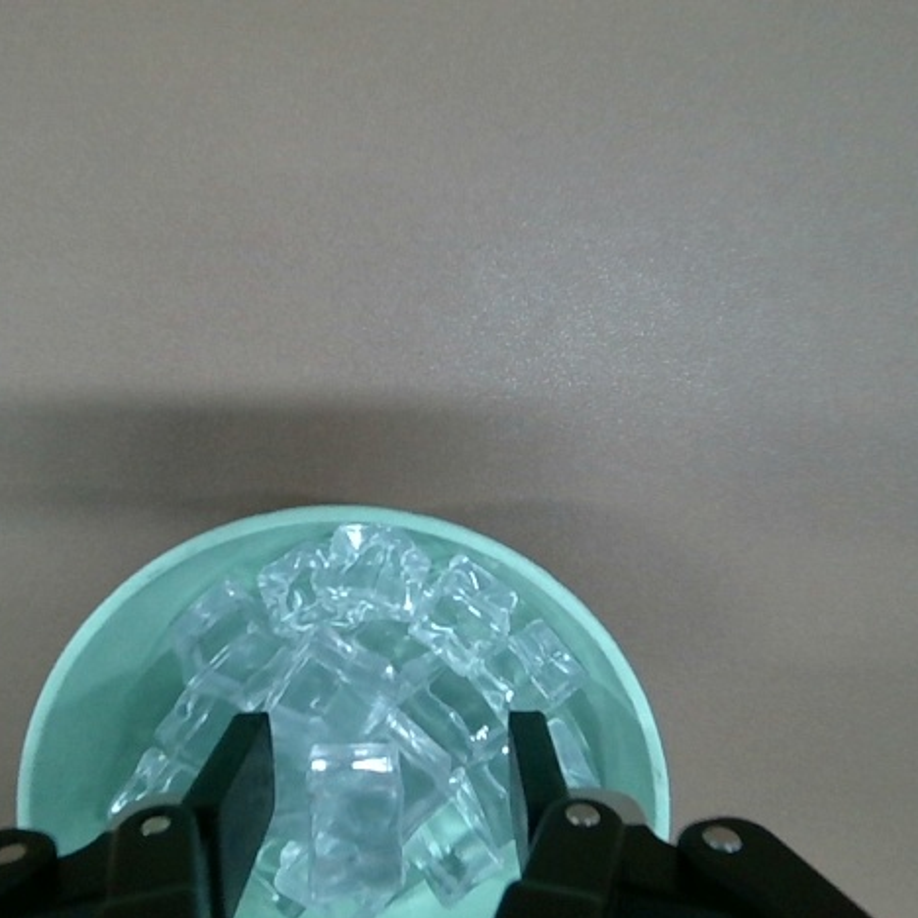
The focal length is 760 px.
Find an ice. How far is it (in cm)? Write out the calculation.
Location: (465, 609)
Edge pixels: (437, 652), (495, 578)
Span in pixels = sqrt((495 - 437)**2 + (652 - 578)**2) = 94 px
True span ~ 2.3 cm
Distance from the camera = focal length * true span / span in pixels = 760 * 2.3 / 94 = 18.6 cm
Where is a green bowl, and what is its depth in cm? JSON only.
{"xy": [112, 685], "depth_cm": 17.4}
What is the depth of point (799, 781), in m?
0.212
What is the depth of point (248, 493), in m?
0.203
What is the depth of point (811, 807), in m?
0.213
